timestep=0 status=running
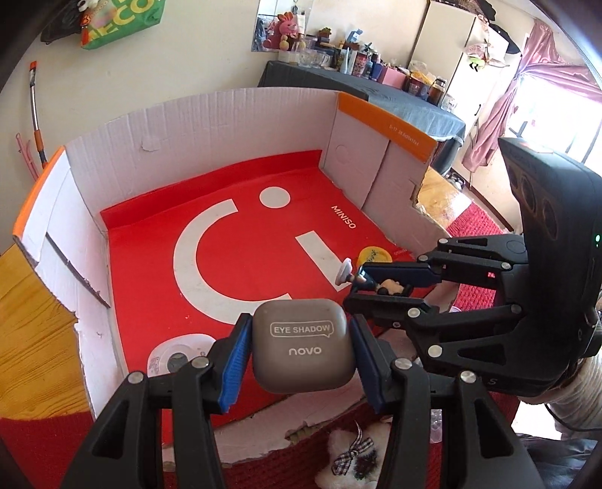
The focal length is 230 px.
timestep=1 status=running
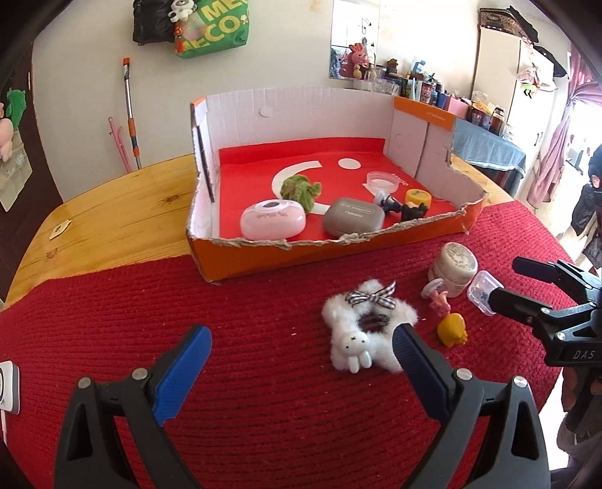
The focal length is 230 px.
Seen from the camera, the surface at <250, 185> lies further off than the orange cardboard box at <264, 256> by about 11.5 cm.
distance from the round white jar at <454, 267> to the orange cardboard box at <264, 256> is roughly 13.2 cm
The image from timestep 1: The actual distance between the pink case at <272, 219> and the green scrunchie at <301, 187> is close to 5.6 cm.
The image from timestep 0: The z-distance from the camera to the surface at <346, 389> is 13.7 cm.
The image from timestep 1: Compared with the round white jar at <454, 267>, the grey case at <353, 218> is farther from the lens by 3.8 cm.
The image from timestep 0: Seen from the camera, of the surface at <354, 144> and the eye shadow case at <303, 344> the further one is the surface at <354, 144>.
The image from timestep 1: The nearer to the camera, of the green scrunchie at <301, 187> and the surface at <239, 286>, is the surface at <239, 286>.
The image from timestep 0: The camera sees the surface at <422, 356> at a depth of 9.2 cm.
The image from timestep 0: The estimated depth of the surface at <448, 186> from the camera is 36.6 cm.
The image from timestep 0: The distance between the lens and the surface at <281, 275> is 18.3 cm.
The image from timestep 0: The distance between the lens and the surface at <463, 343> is 8.4 cm.
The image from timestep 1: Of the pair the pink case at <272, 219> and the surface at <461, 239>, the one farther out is the surface at <461, 239>.
